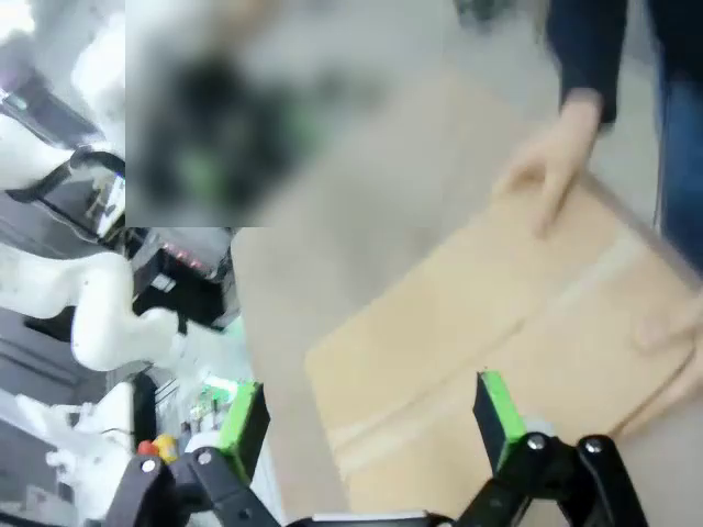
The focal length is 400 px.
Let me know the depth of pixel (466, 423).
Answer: Looks like 32.6 cm.
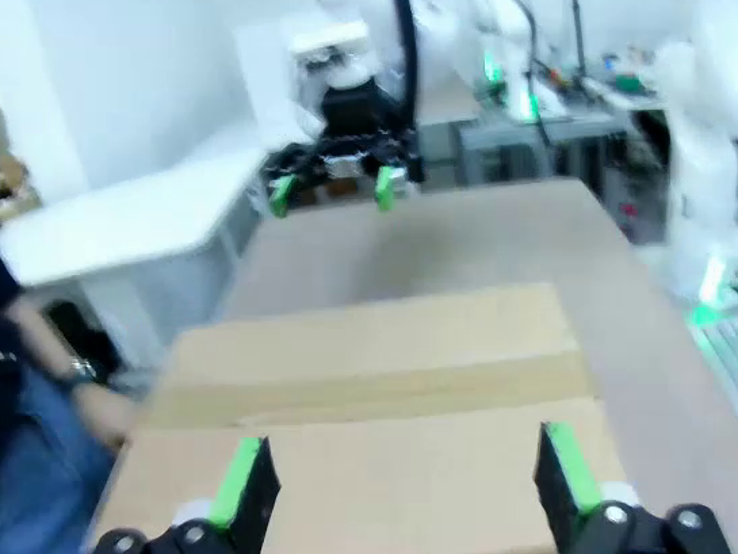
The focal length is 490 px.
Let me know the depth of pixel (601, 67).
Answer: Looks like 207.5 cm.
